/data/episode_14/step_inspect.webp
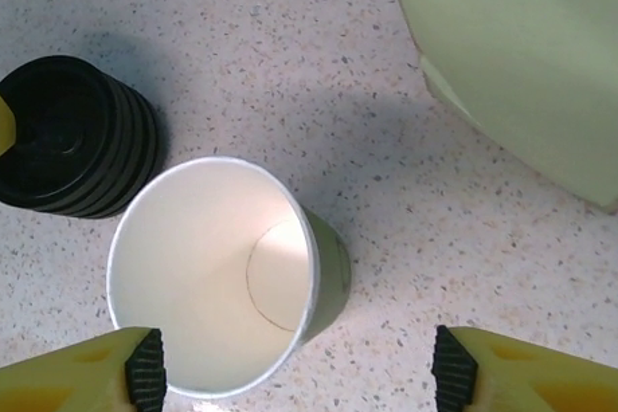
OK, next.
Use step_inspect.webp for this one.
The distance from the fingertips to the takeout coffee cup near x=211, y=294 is 18.3 cm.
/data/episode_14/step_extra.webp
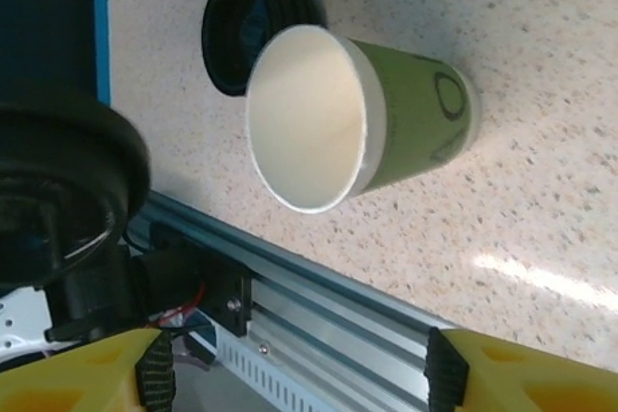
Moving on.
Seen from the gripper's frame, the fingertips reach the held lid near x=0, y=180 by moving 8.2 cm to the left, 0.3 cm up and 5.9 cm forward.
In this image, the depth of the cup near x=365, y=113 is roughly 21.7 cm.
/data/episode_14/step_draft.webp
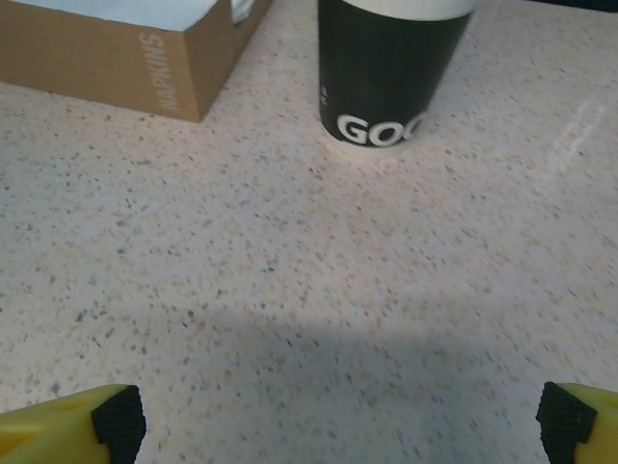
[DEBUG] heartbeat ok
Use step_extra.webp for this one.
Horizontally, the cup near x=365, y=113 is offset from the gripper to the right.
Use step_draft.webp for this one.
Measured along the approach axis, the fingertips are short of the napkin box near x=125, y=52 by 18.1 cm.
